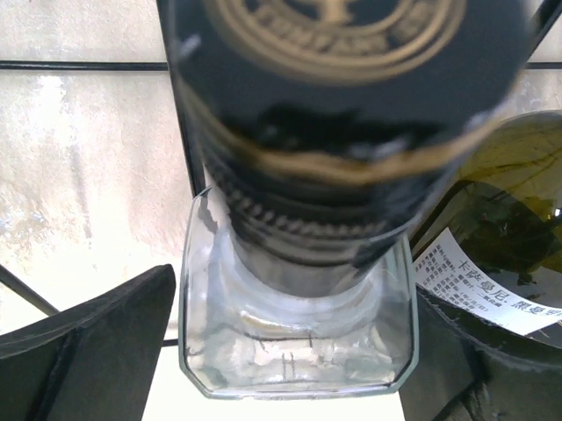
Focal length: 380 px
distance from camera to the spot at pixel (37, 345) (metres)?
0.074 m
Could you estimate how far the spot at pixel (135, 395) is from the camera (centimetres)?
11.5 cm
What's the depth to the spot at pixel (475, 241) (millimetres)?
128 mm
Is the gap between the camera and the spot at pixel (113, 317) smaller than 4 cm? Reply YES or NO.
NO
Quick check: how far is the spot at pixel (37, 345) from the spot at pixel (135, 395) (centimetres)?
5.0 cm
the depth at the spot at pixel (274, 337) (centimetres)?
9.9 cm
